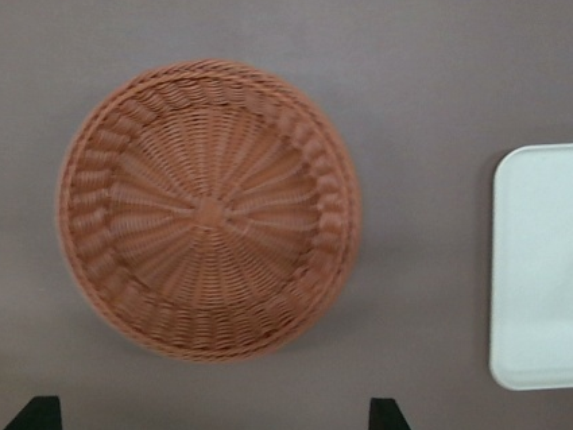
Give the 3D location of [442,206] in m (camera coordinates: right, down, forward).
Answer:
(0.164, -0.008, 0.560)

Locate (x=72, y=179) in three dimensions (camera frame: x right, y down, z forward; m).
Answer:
(-0.207, -0.034, 0.496)

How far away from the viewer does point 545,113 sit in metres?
0.551

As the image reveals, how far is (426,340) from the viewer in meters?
0.579

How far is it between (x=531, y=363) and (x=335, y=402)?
222 millimetres

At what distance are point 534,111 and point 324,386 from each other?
366mm

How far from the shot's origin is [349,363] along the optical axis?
58.0 centimetres

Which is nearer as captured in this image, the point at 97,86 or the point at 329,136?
the point at 329,136

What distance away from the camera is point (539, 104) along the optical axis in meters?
0.549

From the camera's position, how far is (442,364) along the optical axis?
1.914 feet

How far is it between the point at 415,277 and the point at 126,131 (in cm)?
33.9

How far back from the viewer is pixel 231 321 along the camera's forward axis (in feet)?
1.797

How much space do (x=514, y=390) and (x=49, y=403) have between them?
57.4 cm

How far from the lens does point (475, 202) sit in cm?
56.0

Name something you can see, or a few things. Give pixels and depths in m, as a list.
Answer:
- cream tray (552, 271): 0.571 m
- reddish-brown wicker basket (208, 208): 0.541 m

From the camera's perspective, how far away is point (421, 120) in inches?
21.55

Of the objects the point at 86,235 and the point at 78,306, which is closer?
the point at 86,235
